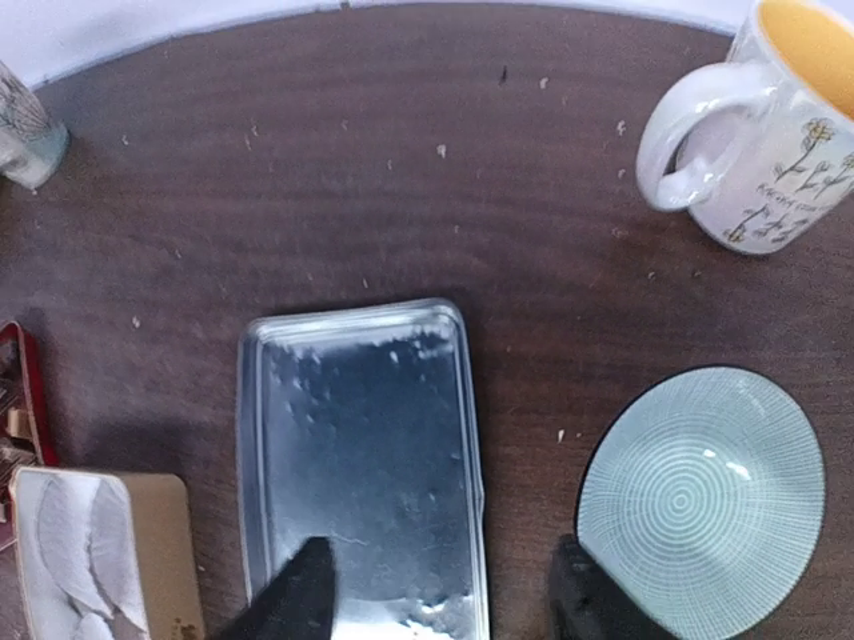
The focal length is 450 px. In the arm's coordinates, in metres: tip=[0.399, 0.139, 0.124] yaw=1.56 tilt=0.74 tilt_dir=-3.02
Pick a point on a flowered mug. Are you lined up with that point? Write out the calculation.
Flowered mug: pixel (761, 120)
Where the gripper would land if it went straight down: (468, 507)
Offset right in the image ≈ 0.132 m
Offset up in the image ≈ 0.139 m
Image right, in the arm's axes = (cos(yaw), sin(yaw)) = (cos(1.56), sin(1.56)) = (0.011, 1.000)
Image up, in the arm's axes = (-sin(yaw), cos(yaw)) = (-1.000, 0.011)
Move = offset right * image right + offset up * image up = 0.132 * (0.011, 1.000) + 0.139 * (-1.000, 0.011) = (-0.138, 0.134) m
Goal = tip + move = (0.399, 0.139) + (-0.138, 0.134) = (0.261, 0.273) m
Length of the move = sqrt((-0.138)^2 + 0.134^2) = 0.192 m
Lined up (within 0.02 m)? 0.192 >= 0.02, so no
